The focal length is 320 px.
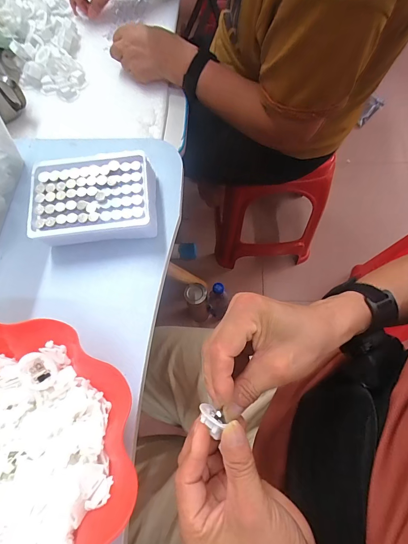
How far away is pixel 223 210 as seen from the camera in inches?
36.44

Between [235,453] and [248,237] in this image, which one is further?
[248,237]

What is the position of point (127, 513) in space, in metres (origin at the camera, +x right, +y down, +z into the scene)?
(-0.053, 0.169, 0.216)

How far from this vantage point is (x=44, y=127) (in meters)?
0.525

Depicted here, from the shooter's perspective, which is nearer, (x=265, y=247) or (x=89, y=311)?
(x=89, y=311)

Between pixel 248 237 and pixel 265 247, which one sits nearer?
pixel 265 247

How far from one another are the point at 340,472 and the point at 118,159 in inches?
15.41

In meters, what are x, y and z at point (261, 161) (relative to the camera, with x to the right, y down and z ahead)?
(0.121, -0.229, 0.665)

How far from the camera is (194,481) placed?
227 mm

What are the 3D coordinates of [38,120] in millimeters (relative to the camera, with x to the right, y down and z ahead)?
(-267, -244, 529)

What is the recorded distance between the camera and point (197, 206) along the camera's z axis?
1.146 meters

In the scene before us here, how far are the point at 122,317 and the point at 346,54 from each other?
405 mm

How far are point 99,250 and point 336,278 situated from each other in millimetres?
1098

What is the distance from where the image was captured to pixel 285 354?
23.4cm

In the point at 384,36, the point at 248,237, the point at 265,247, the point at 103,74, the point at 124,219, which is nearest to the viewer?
the point at 124,219

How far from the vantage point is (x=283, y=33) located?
0.393 m

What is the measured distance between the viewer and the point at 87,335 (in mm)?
337

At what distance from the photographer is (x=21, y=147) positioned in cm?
44.1

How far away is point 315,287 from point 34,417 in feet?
3.550

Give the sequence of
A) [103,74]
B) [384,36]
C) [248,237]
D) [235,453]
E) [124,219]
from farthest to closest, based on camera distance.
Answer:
[248,237] → [103,74] → [384,36] → [124,219] → [235,453]

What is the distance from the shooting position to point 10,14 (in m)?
0.526

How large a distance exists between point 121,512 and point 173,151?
0.385 m

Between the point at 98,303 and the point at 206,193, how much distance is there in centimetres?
64.9
